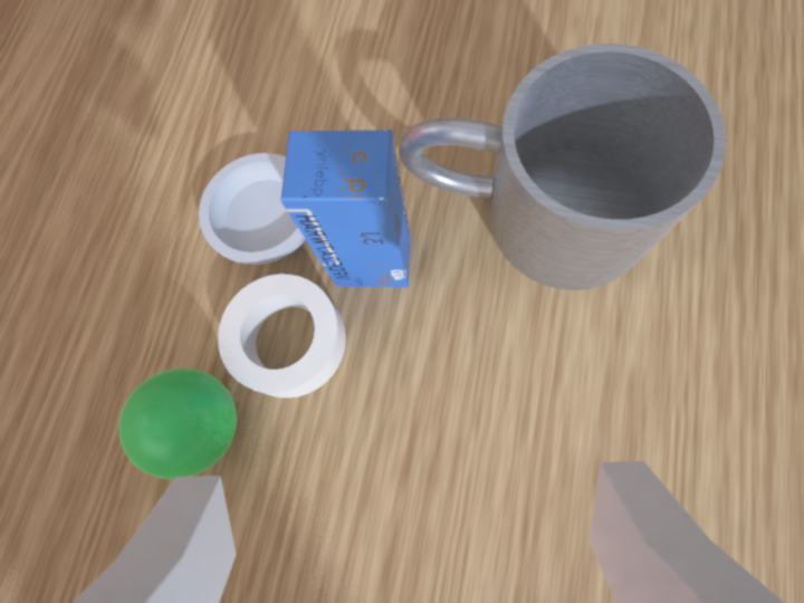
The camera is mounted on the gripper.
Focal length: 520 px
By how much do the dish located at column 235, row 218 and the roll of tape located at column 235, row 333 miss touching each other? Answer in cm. 1.1 centimetres
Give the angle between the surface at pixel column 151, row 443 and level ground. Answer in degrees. 23 deg
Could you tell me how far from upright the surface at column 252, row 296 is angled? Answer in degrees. 89 deg
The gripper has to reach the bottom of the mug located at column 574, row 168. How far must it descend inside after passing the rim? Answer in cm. 6.2 centimetres
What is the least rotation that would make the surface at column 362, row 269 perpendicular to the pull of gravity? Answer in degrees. 90 deg
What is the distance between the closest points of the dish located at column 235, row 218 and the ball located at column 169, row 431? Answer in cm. 5.2 centimetres
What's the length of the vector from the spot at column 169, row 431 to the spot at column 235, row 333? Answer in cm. 4.8 centimetres
